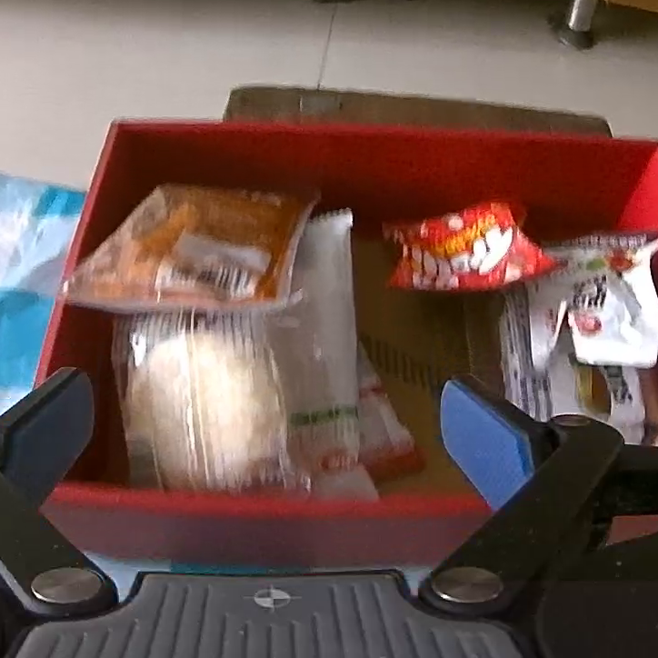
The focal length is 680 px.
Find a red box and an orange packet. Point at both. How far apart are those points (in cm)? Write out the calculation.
Red box: pixel (363, 146), depth ≈ 31.8 cm
Orange packet: pixel (195, 250), depth ≈ 25.2 cm
Offset across the image ≈ 8.5 cm
Depth offset = 31.8 − 25.2 = 6.6 cm
Distance = √(offset across the image² + depth offset²) = √(8.5² + 6.6²) = 10.8 cm
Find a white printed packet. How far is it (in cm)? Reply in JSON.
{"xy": [610, 304], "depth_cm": 25.2}
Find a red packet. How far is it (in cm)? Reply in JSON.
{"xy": [463, 244], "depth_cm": 30.2}
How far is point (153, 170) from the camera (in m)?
0.33
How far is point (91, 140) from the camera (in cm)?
79.9
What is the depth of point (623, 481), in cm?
8.4
